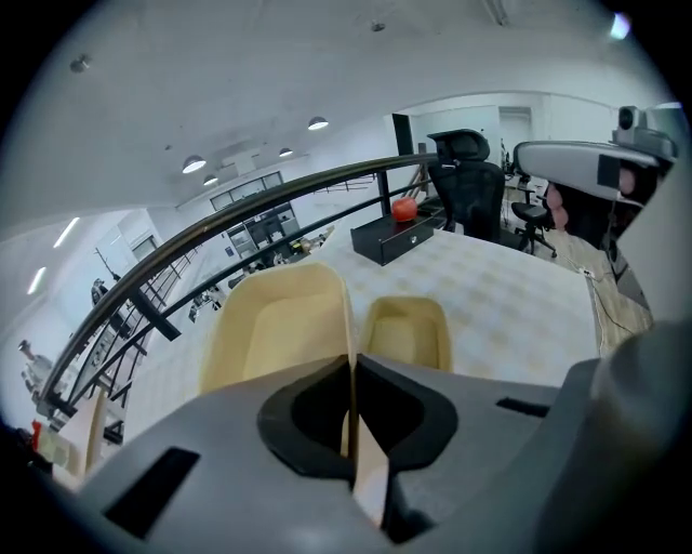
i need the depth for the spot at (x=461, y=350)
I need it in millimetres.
The estimated depth of the spot at (x=461, y=350) from the camera is 212 millimetres.
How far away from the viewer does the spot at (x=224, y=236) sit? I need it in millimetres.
The z-distance from the camera to the spot at (x=224, y=236) is 5771 millimetres.
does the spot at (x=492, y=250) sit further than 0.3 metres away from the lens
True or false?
true
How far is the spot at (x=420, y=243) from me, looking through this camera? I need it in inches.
The estimated depth of the spot at (x=420, y=243) from the camera is 19 inches.
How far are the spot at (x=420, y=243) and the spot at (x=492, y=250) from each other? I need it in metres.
Between the spot at (x=420, y=243) and the spot at (x=492, y=250), the distance is 0.22 metres.
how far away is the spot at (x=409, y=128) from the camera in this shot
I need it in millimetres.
The spot at (x=409, y=128) is at a depth of 3585 millimetres.
